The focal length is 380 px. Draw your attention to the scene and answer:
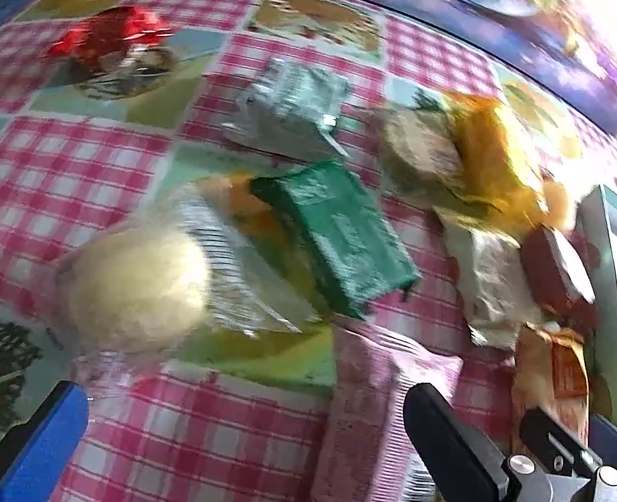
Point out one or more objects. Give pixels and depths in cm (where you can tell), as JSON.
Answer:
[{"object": "green packet", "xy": [337, 231], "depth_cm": 15.4}, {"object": "pink packet", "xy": [373, 437]}, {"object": "red wrapper", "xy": [104, 33], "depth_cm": 18.5}, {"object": "wrapped pale bun", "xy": [136, 286], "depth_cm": 11.1}, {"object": "yellow pack", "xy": [488, 152], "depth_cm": 19.9}, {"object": "silver-green packet", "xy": [287, 109], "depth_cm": 18.3}]

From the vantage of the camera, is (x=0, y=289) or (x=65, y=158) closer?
(x=0, y=289)

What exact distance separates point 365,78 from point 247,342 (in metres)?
0.209

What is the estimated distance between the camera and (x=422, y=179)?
0.652ft

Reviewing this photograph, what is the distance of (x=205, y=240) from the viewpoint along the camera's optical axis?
13.7 cm

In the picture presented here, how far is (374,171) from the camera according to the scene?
0.683 feet

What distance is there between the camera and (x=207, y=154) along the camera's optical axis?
18.9 cm

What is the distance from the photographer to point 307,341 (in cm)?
15.4

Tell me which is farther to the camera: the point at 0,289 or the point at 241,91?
the point at 241,91

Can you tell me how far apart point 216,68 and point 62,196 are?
135 mm

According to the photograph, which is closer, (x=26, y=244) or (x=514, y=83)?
(x=26, y=244)

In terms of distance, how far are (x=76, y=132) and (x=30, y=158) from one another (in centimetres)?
3.2

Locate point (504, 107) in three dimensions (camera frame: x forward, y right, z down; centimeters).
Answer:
(20.6, 13.0, -9.3)

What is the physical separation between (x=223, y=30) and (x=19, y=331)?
25.7cm

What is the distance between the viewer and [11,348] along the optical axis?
4.66 inches

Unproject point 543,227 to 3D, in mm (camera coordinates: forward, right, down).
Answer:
(182, 135, -16)

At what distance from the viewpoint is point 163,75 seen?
21.6 cm

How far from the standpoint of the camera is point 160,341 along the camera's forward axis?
11.3 centimetres
